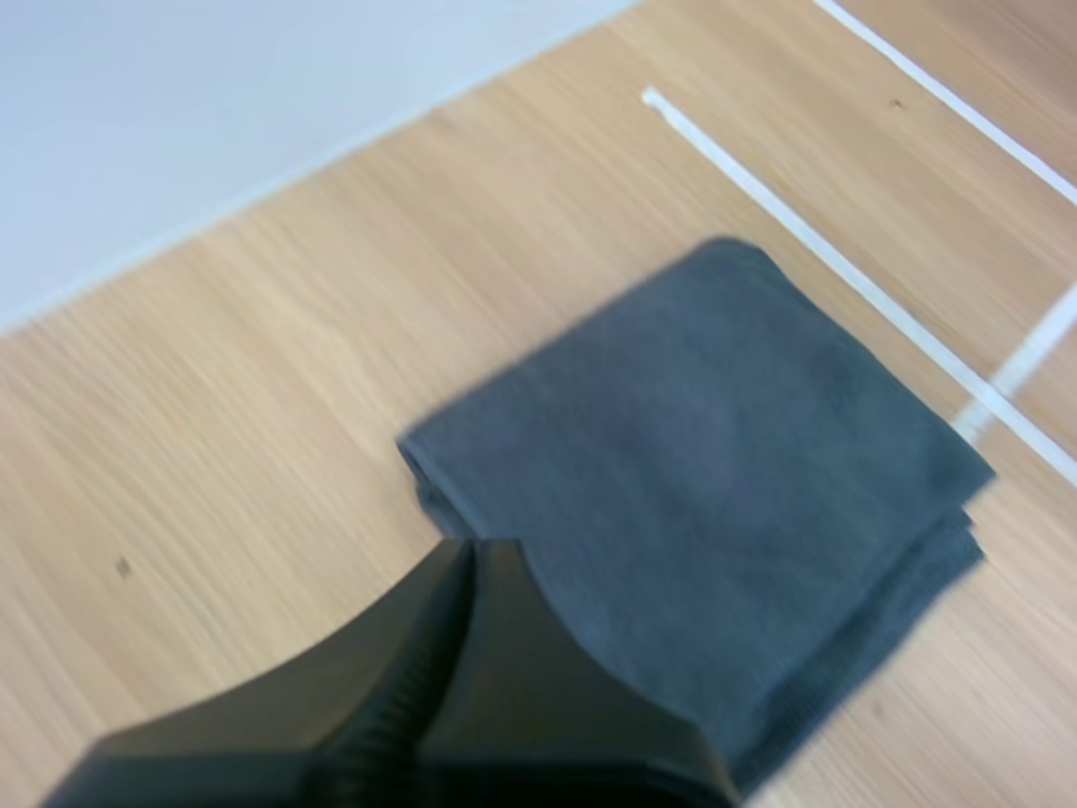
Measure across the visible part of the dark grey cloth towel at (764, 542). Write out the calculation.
Actual size ≈ 18.2 cm
Endpoints: (553, 344), (886, 656)
Apparent size = sqrt((886 - 553)^2 + (656 - 344)^2) = 456 px
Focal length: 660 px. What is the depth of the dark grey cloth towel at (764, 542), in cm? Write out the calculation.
Distance from the camera = focal length * actual size / apparent size = 660 * 18.2 / 456 = 26.3 cm
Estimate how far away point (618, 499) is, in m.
0.240
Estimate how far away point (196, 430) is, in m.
0.264
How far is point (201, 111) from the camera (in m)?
0.316
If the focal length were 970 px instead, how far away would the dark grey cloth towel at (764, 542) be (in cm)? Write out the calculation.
Distance from the camera = focal length * actual size / apparent size = 970 * 18.2 / 456 = 38.7 cm
